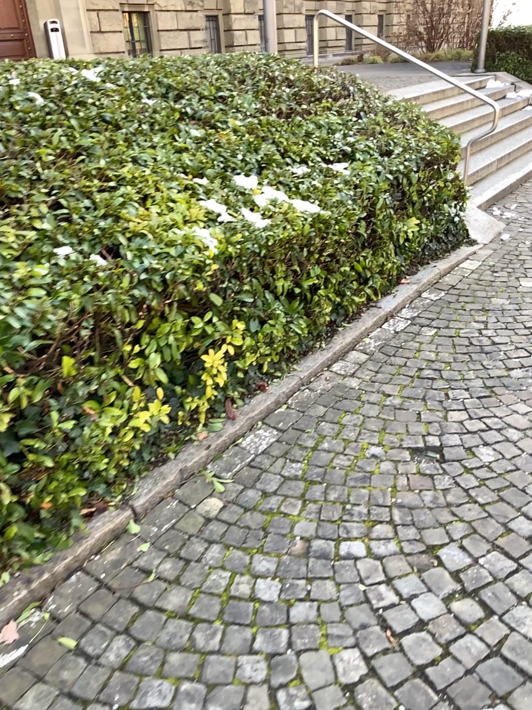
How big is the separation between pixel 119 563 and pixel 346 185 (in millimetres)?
2484

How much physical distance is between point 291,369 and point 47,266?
1.46m

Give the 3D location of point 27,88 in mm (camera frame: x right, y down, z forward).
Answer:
(-1237, -1347, 3053)

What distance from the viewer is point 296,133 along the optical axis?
146 inches

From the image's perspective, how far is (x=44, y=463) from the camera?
198cm

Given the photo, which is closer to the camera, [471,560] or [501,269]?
[471,560]

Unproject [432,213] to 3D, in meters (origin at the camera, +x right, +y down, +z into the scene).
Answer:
(1.27, -1.01, 4.43)

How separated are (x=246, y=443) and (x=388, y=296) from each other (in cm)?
187

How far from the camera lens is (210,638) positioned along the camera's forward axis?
173 centimetres

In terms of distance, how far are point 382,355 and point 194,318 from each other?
1275mm

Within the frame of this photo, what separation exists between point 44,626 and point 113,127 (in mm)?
2256

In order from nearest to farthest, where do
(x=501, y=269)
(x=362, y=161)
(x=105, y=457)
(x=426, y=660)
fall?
(x=426, y=660), (x=105, y=457), (x=362, y=161), (x=501, y=269)

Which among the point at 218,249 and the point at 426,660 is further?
the point at 218,249

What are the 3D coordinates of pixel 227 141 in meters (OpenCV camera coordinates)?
(-0.21, -1.16, 3.31)

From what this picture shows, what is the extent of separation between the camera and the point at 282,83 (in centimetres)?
438

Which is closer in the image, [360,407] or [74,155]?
[74,155]

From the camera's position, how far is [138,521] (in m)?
2.18

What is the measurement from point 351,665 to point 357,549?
0.44 meters

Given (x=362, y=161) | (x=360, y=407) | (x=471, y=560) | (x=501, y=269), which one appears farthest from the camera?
(x=501, y=269)

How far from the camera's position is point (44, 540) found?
203 cm

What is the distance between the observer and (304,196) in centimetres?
324

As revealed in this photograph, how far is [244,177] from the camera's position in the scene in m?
3.12

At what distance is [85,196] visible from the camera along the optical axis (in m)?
2.43
